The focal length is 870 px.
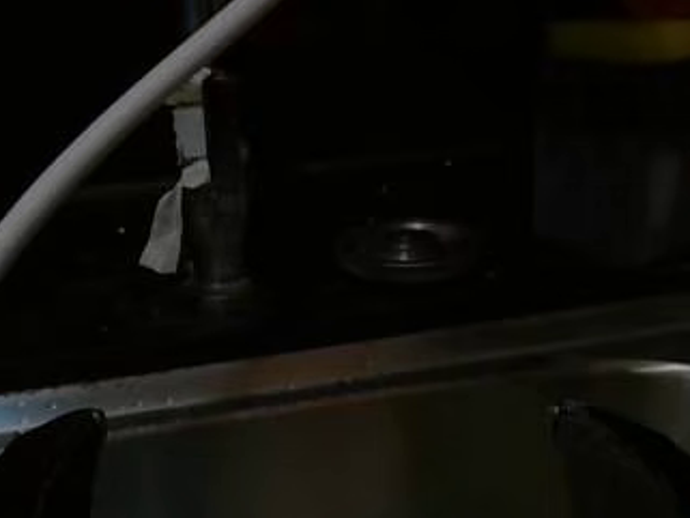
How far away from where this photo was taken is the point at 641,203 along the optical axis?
18.31 inches

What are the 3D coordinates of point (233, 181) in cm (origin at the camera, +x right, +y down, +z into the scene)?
(-5.2, -3.5, 39.7)

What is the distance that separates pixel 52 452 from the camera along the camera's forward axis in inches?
3.45

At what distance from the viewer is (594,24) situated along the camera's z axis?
463mm

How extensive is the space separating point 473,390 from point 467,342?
25mm

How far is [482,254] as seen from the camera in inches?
18.92

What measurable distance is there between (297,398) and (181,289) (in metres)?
0.090

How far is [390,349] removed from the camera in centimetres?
43.1

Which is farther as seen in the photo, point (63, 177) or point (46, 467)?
point (63, 177)

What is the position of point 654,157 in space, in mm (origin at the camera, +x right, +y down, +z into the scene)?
(154, -50, 457)

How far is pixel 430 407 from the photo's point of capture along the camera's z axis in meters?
0.422

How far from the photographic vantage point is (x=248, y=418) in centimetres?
40.4

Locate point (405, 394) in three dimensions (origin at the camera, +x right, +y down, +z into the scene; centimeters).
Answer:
(2.8, 6.5, 41.9)

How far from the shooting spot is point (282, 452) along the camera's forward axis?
411 mm

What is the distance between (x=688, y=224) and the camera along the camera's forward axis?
0.472 meters

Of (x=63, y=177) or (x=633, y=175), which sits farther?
(x=633, y=175)

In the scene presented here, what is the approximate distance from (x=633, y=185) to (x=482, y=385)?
0.436ft

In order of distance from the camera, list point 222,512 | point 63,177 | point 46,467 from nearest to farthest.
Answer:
point 46,467, point 63,177, point 222,512

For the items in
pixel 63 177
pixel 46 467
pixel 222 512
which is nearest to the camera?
pixel 46 467

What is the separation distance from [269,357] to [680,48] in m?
0.248

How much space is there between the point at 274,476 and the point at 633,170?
238 millimetres

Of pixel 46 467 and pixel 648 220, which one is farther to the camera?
pixel 648 220

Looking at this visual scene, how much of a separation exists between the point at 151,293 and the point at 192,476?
4.08 inches
